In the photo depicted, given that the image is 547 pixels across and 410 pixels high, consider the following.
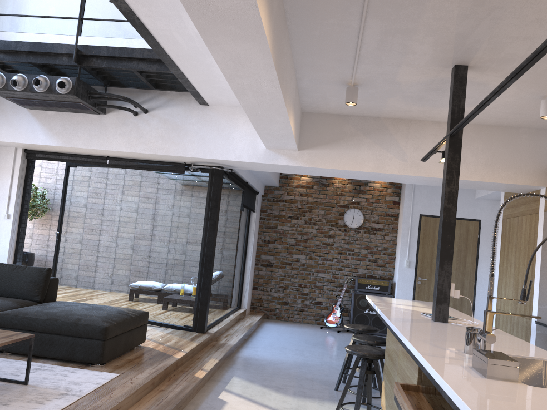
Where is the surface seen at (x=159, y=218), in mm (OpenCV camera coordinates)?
(-1476, 181, 6408)

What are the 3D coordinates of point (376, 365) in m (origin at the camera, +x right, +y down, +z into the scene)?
(0.78, 1.22, 3.72)

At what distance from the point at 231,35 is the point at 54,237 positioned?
8.11 m

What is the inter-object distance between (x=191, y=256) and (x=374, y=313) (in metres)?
3.74

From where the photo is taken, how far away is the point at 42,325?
4.10m

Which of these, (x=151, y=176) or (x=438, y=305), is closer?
(x=438, y=305)

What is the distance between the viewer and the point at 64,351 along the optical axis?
4.07 metres

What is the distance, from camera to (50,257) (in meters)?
9.48

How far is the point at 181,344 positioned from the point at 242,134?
94.2 inches

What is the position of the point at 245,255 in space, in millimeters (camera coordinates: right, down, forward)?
(-486, 884, 8597)

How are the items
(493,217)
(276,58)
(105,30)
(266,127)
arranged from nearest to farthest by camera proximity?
1. (276,58)
2. (266,127)
3. (105,30)
4. (493,217)

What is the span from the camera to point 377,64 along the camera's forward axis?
13.0 ft

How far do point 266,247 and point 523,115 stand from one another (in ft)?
17.0

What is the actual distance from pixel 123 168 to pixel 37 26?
1.83m

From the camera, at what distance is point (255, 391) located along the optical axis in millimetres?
4483

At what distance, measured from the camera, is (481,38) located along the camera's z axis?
10.9ft

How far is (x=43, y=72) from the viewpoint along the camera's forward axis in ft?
18.7

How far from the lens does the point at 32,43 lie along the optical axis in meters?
5.17

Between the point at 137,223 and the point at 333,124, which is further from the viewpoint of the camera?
the point at 137,223

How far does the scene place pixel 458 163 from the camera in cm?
374

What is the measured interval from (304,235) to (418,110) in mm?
4333

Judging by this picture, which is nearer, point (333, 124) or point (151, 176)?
point (333, 124)

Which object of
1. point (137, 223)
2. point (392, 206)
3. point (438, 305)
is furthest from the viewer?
point (392, 206)
